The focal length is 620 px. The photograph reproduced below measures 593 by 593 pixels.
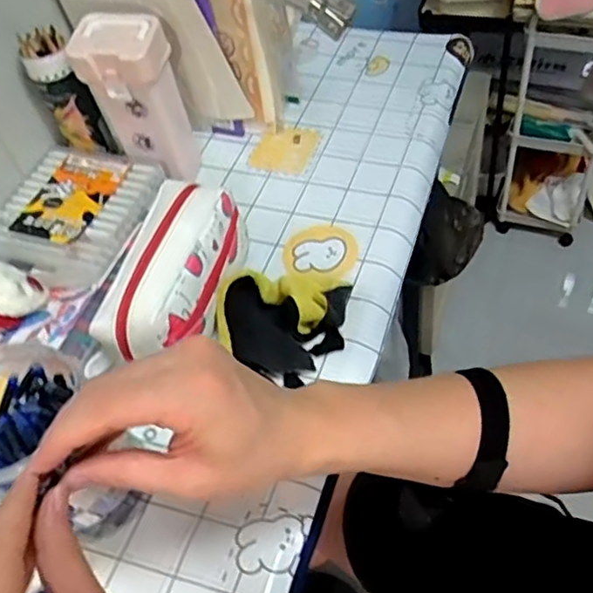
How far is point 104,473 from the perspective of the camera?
0.33 m

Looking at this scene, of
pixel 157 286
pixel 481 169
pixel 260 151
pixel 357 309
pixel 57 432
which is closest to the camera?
pixel 57 432

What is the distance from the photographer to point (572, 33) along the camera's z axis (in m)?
1.22

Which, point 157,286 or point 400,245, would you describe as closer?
point 157,286

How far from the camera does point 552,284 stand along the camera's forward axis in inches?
71.11

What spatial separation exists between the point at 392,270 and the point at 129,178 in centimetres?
30.2

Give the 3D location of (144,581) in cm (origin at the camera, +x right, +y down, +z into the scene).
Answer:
(-11.7, 22.2, 48.5)

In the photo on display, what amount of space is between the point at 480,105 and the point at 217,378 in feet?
4.46

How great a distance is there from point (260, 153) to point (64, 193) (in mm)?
224

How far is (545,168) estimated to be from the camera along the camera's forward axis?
1.62 meters

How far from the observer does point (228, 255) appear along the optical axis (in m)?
0.63

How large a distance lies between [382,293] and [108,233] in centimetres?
28.7

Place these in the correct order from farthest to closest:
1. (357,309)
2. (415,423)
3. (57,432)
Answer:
(357,309), (415,423), (57,432)

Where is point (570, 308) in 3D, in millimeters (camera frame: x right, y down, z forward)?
(859, 37, 1863)

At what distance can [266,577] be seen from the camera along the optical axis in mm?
473

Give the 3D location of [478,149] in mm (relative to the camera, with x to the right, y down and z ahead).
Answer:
(469, -375, 1580)

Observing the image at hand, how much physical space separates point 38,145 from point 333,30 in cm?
35.0

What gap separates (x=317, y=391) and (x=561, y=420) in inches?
6.59

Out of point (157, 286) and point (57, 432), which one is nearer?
point (57, 432)

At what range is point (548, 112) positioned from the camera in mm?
1413

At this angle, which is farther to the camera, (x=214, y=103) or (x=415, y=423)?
(x=214, y=103)

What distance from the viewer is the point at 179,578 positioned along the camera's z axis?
0.48 metres

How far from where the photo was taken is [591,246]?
173.2cm
